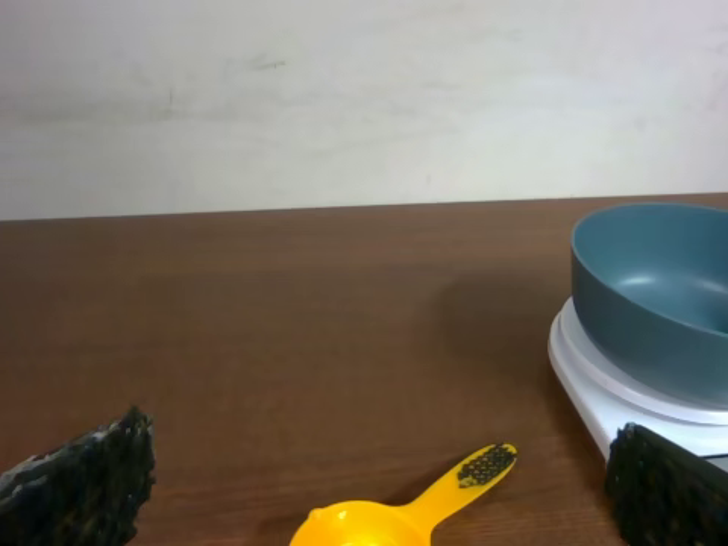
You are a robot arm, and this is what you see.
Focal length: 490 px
<question>Pick the nearer of the spot at column 595, row 337 and the spot at column 710, row 52.</question>
<answer>spot at column 595, row 337</answer>
<question>What is the Euclidean distance between the spot at column 499, row 182 and the spot at column 5, row 431 (m)?</question>
<answer>0.548</answer>
<question>The spot at column 499, row 182 — depth (m)?</question>
<answer>0.625</answer>
<question>i need the depth for the spot at column 455, row 84
I need it in m.</question>
<answer>0.561</answer>
<question>Guess how far the spot at column 5, row 431 is from the lens. I need it in m.</question>
<answer>0.324</answer>
<question>Ranking the spot at column 563, row 102 and the spot at column 417, row 319 by distance from the camera, which comes out farther?</question>
<answer>spot at column 563, row 102</answer>
<question>If you stretched a string from the spot at column 563, row 102 straight to the spot at column 710, row 52, how long would it be (m)?</question>
<answer>0.181</answer>
<question>Taking depth into account, what's the distance between the spot at column 455, row 84 and the spot at column 595, row 337 (m)?</question>
<answer>0.372</answer>
